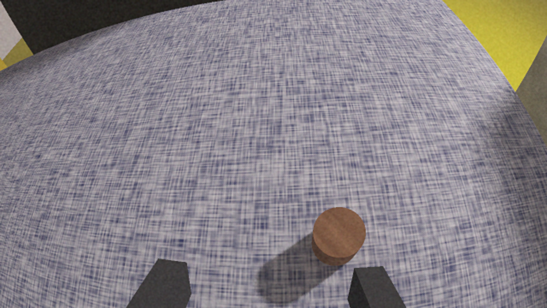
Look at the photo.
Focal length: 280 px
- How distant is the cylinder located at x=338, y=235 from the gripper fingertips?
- 4.6 cm away.
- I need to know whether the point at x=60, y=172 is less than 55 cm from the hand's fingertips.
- yes
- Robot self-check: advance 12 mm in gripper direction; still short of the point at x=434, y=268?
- yes
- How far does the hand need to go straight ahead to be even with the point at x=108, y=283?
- That'd be 3.1 cm.
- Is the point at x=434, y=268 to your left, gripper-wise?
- no
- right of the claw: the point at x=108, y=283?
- no
